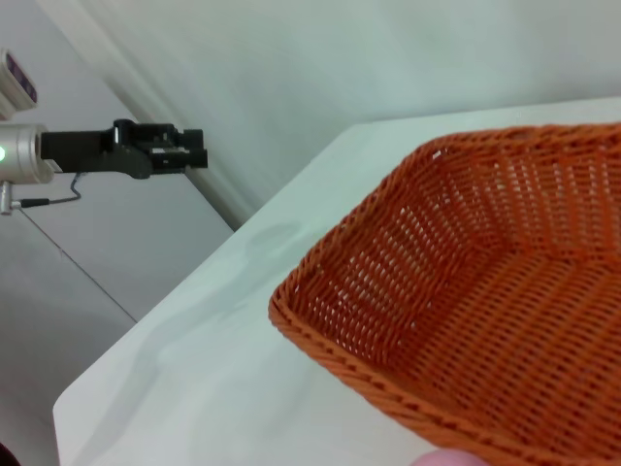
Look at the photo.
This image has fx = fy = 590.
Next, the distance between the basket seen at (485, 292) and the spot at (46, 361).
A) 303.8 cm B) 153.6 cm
B)

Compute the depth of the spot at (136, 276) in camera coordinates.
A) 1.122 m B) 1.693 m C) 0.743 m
B)

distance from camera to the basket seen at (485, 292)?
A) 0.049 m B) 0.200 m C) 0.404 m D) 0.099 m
C)

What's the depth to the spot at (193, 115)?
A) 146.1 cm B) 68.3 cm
A)

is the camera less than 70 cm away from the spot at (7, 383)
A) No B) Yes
A)

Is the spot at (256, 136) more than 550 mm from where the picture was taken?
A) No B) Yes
B)

